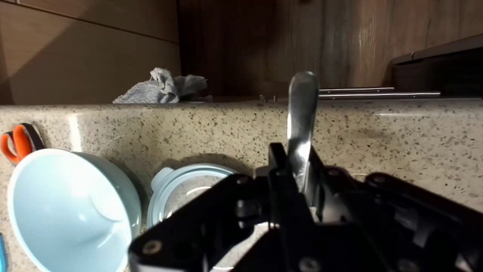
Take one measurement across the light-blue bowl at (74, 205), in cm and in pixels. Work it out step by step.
True size ≈ 16.2 cm
Edge pixels: (8, 210), (140, 210)
Size in the image = 140 − 8 = 132 px
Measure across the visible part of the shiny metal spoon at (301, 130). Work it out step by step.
True size ≈ 1.2 cm
Edge pixels: (287, 130), (312, 131)
Size in the image = √((312 − 287)² + (131 − 130)²) = 25 px
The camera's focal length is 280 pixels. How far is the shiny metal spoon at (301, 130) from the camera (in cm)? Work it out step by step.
Distance = focal length × true size ÷ size in the image = 280 × 1.2 ÷ 25 = 13.4 cm
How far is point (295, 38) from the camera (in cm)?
112.5
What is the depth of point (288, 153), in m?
0.14
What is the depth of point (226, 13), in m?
1.17
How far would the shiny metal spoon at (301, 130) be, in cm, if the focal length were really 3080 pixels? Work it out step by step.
Distance = focal length × true size ÷ size in the image = 3080 × 1.2 ÷ 25 = 147.8 cm
